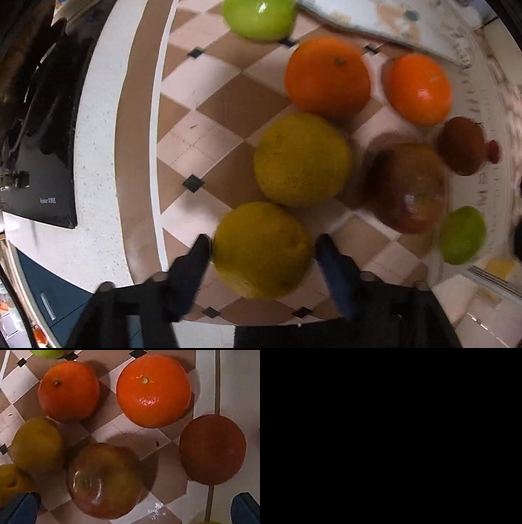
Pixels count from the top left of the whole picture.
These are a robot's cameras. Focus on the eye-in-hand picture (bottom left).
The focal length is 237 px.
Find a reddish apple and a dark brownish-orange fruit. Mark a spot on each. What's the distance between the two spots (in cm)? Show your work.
Reddish apple: at (104, 479), depth: about 16.0 cm
Dark brownish-orange fruit: at (213, 449), depth: about 14.6 cm
Gap across the image: about 7.5 cm
Depth gap = 16.0 - 14.6 = 1.4 cm
Distance = sqrt(gap across the image^2 + depth gap^2) = sqrt(7.5^2 + 1.4^2) = 7.6 cm
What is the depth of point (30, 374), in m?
0.261
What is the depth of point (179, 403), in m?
0.162
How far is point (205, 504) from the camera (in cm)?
17.6
